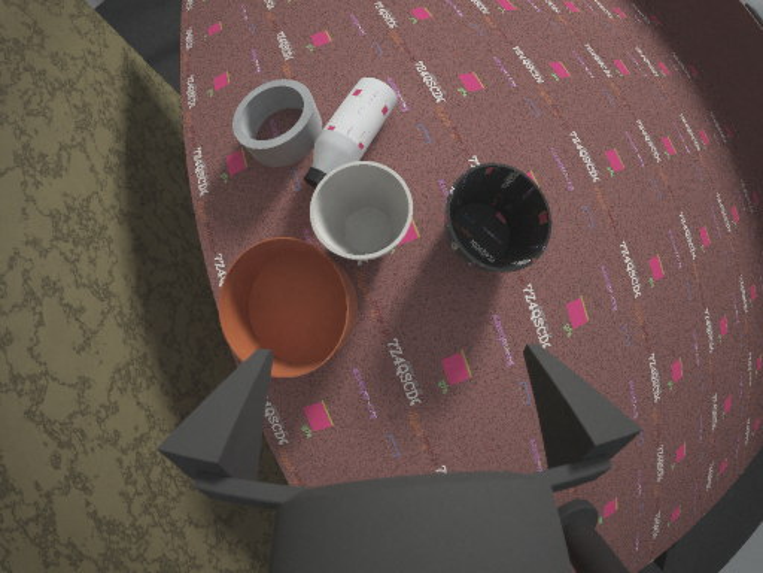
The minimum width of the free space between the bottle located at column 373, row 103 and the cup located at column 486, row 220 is 4.1in.
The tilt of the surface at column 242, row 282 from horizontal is 90 deg.
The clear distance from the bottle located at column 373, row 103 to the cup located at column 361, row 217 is 0.8in.
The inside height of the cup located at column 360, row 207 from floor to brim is 3.0in.
